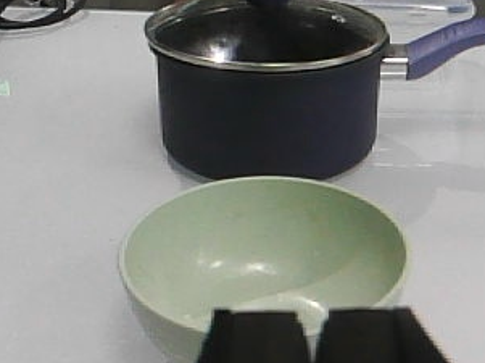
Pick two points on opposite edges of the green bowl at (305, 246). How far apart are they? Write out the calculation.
Actual size ≈ 13.4 cm
Edges: (129, 291), (400, 232)
Size in the image = sqrt((400 - 129)^2 + (291 - 232)^2) = 277 px
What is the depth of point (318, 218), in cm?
43.1
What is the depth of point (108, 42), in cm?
82.1
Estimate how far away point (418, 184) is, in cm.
55.7
